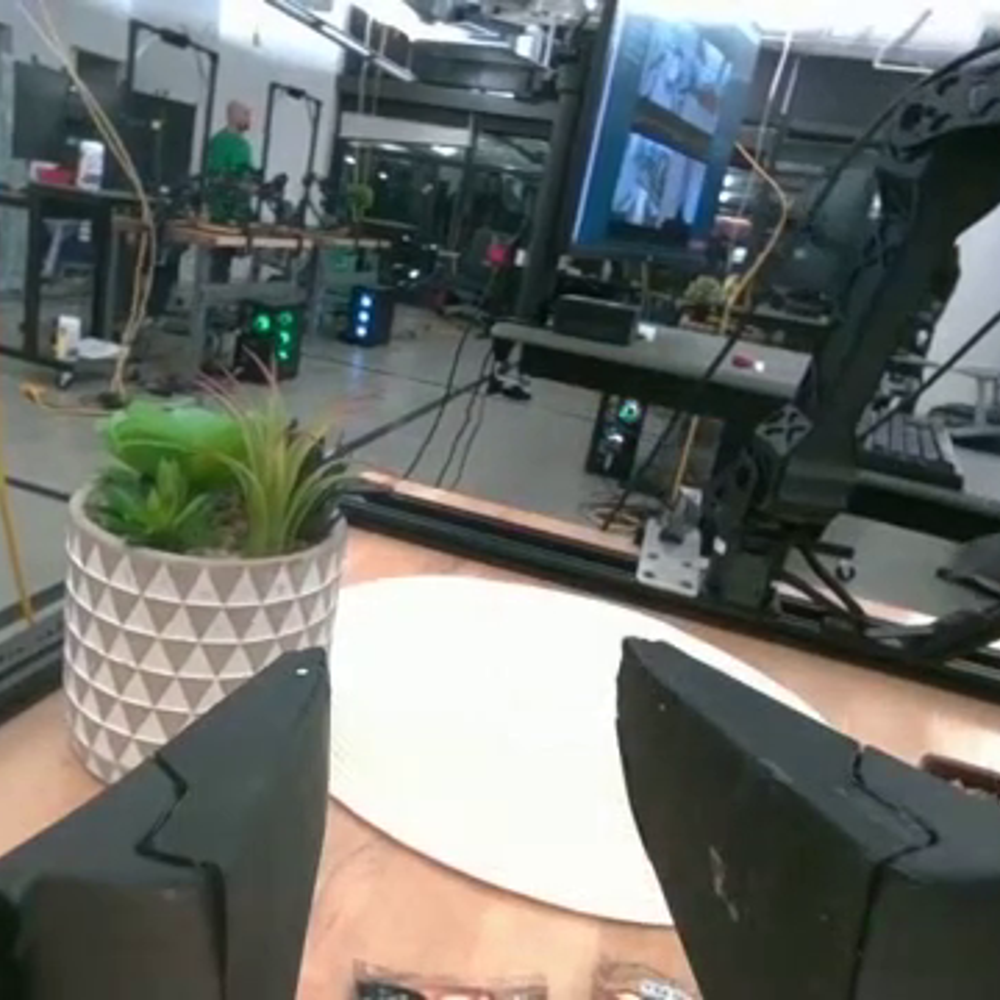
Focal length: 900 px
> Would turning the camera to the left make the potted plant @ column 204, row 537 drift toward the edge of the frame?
no
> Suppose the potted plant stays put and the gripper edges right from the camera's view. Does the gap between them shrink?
no
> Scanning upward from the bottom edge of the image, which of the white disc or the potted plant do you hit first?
the white disc
